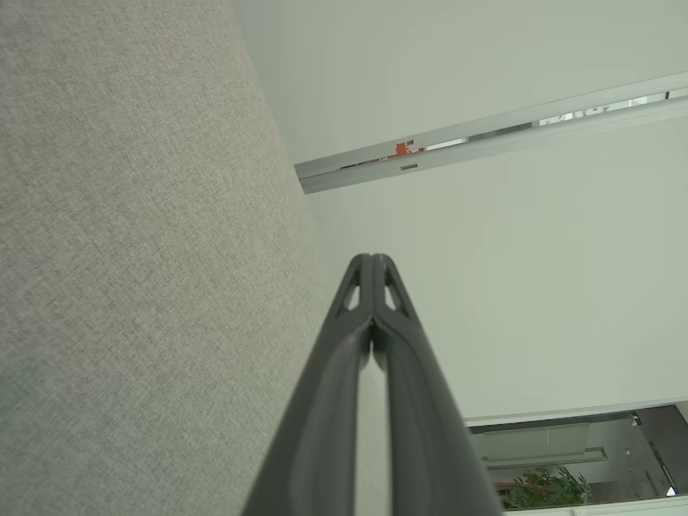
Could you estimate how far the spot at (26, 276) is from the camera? Roughly 0.131 metres from the viewpoint.
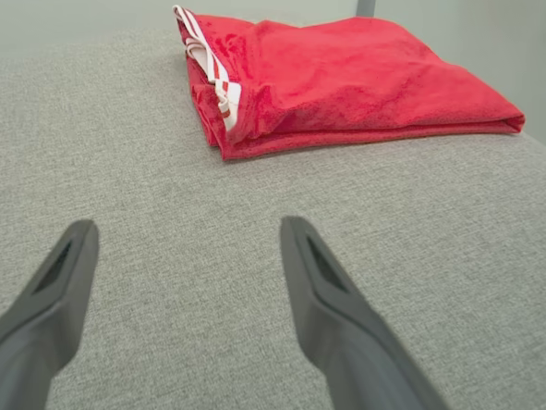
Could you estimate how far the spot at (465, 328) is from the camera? Roughly 0.222 metres from the viewpoint.
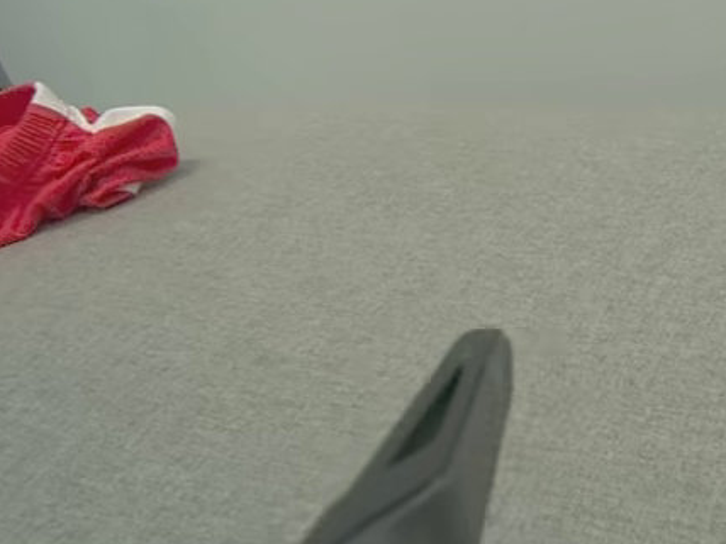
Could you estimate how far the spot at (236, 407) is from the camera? Roughly 0.310 metres from the viewpoint.
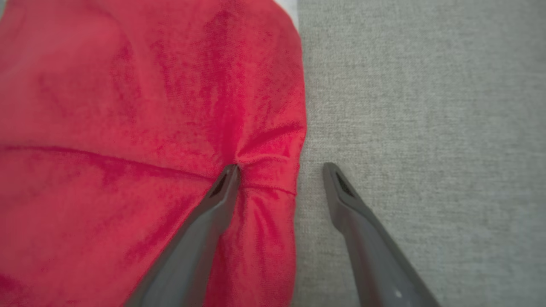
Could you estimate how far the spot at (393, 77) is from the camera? Roughly 0.107 metres from the viewpoint.
